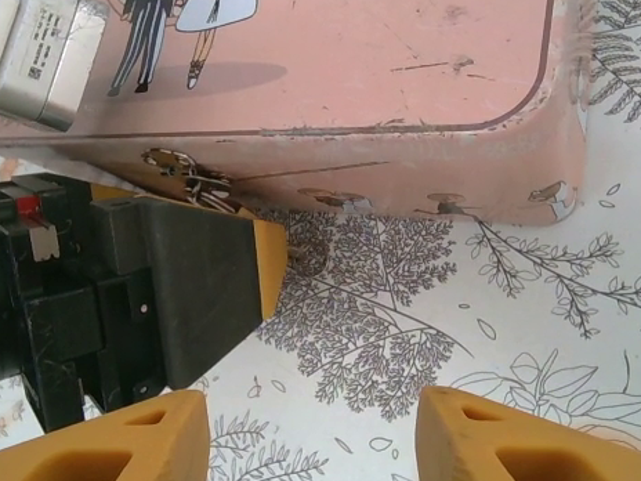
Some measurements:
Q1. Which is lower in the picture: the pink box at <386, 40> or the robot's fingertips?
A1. the robot's fingertips

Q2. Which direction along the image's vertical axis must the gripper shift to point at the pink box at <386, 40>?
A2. up

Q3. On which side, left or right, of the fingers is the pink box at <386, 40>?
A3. right

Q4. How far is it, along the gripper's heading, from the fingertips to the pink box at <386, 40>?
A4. 8.0 centimetres

